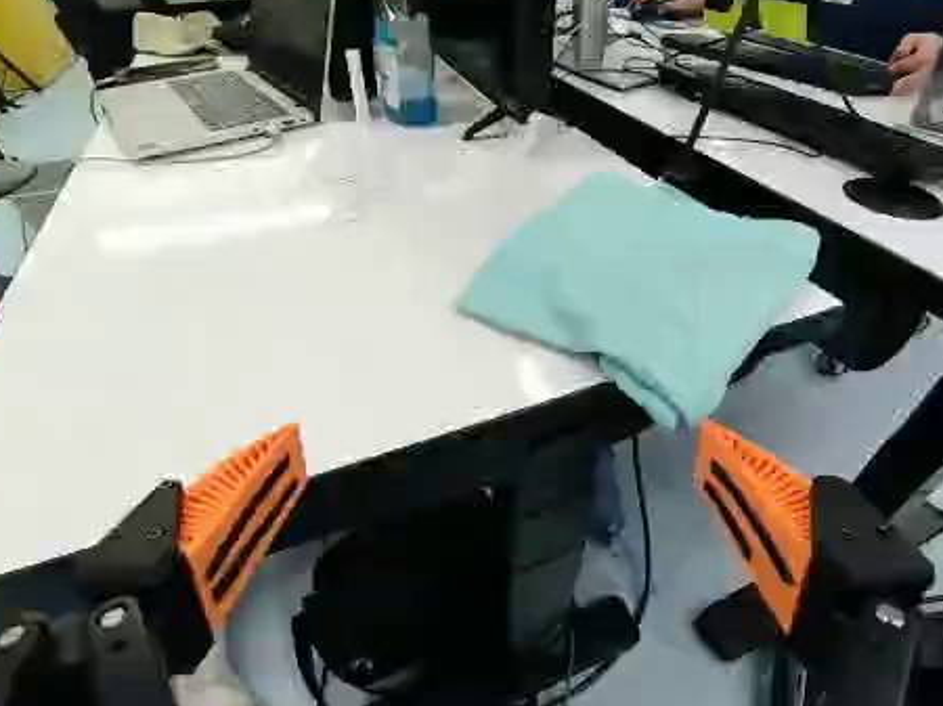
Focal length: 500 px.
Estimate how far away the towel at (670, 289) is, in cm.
41.9
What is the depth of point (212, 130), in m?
0.625
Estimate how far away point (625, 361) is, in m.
0.329
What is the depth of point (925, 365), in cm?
140.6
